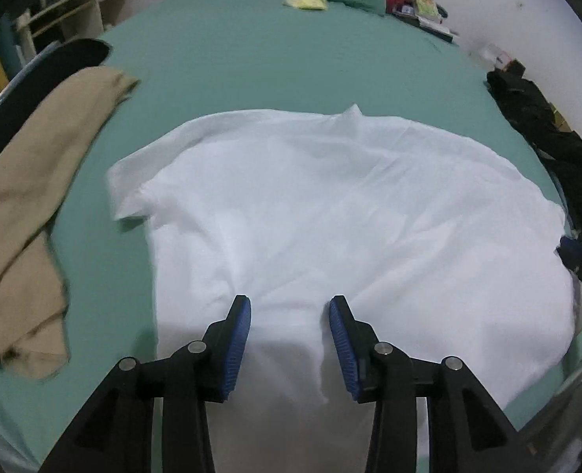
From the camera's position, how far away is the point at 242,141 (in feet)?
0.51

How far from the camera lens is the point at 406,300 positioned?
0.12 metres

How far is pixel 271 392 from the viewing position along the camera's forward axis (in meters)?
0.10

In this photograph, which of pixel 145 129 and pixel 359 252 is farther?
pixel 145 129

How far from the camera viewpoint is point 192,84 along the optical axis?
199mm

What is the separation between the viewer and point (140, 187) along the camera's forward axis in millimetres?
136

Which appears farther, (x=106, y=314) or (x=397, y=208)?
(x=397, y=208)

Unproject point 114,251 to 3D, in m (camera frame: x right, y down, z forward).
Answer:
(-0.107, 0.009, 0.119)

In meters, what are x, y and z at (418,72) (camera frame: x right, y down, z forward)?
(0.224, -0.287, 0.308)

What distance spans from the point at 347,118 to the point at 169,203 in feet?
0.49

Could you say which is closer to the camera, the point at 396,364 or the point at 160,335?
the point at 396,364

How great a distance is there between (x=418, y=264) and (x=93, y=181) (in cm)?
23.7

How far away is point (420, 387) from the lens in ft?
0.20

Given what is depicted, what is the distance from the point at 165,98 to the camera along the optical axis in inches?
7.30

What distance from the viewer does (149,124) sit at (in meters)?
0.17

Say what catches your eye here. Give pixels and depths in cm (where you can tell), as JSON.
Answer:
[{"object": "tan garment", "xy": [30, 185]}, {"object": "large white shirt", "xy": [331, 217], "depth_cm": 14.2}, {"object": "green bed sheet", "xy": [293, 60], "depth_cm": 24.6}]

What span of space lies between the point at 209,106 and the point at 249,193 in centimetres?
10.9

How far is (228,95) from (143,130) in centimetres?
8.5
